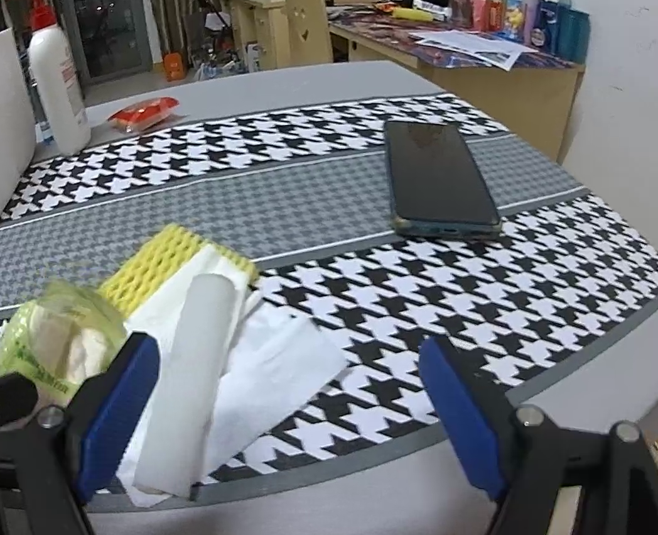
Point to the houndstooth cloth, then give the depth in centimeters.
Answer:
(414,308), 20.3 centimeters

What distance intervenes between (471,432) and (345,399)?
0.089 meters

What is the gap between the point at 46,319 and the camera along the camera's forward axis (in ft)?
0.396

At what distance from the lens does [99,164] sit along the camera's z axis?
0.321 m

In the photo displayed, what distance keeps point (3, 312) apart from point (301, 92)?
15.76 inches

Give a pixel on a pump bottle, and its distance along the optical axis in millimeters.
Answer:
(56, 88), 285 millimeters

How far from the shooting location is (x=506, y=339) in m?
0.187

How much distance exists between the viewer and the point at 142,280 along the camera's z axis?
19.6 cm

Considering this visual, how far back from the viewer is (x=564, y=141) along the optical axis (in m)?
0.935

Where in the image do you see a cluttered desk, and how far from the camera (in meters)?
(495, 57), 0.648 meters

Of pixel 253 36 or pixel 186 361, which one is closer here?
pixel 186 361

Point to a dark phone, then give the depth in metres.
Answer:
[439, 183], 0.268 metres

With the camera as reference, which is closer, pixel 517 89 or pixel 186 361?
pixel 186 361

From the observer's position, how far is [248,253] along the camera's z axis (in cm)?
23.2

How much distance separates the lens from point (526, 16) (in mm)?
784

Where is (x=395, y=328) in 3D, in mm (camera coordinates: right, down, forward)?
(34, 31, 195)

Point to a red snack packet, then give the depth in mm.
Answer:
(144,114), 354 mm

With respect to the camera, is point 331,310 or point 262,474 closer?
point 262,474

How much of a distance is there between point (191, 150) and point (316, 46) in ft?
2.827

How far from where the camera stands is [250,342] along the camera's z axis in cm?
18.6

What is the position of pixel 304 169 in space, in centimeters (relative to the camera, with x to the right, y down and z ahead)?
(-1.9, -7.9, 30.6)

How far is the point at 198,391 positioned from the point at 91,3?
410.9cm
